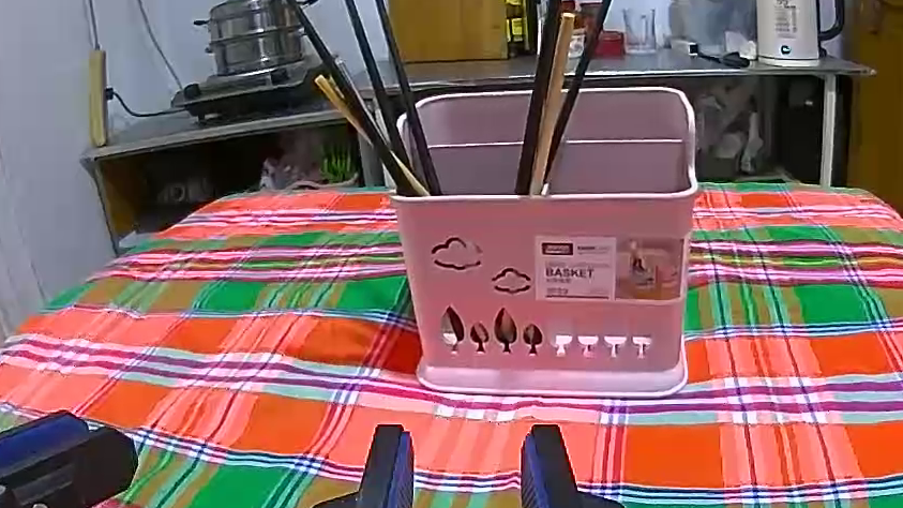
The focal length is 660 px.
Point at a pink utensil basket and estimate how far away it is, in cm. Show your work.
Position in the image: (558, 289)
Opposite edges: (402, 242), (689, 242)
Span in pixels = 689 - 402 = 287 px
Real span ≈ 14.0 cm
Depth = focal length × real span / span in pixels = 660 × 14.0 / 287 = 32.2 cm
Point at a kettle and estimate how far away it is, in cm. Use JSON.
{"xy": [789, 38], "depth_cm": 123.3}
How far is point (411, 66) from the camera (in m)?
1.670
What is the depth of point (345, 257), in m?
0.514
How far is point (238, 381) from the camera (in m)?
0.375
